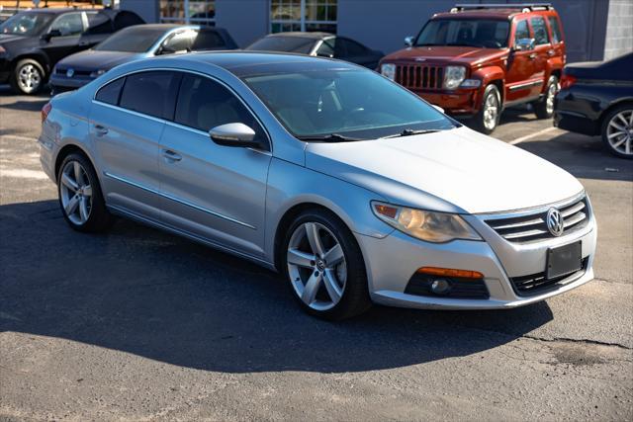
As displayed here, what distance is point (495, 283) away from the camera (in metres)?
5.17

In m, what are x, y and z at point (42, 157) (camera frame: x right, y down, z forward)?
(-2.42, -0.47, 8.10)

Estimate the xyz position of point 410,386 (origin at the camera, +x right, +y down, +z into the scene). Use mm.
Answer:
(481, 897, 4676)

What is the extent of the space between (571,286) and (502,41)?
923 centimetres

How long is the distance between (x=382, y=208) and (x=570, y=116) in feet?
24.5

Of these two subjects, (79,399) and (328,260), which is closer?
(79,399)

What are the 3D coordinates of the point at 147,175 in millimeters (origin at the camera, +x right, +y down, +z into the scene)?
(-1250, -264, 6801)

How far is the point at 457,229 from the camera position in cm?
513

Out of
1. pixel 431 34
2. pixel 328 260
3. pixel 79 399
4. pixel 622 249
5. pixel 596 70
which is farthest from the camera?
pixel 431 34

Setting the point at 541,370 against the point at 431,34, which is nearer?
the point at 541,370

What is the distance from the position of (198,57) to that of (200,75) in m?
0.35

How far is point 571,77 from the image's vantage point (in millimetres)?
12031

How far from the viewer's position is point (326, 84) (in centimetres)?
655

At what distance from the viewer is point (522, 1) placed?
18047 mm

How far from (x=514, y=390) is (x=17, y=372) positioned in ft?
8.53

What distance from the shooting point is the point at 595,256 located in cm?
716

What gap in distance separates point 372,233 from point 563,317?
143 cm

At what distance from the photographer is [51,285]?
20.7 feet

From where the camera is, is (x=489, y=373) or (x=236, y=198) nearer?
(x=489, y=373)

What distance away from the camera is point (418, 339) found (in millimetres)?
5355

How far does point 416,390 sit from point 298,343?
887 mm

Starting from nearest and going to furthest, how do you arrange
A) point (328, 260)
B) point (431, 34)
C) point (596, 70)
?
point (328, 260)
point (596, 70)
point (431, 34)

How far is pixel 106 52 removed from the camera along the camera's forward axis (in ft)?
53.4
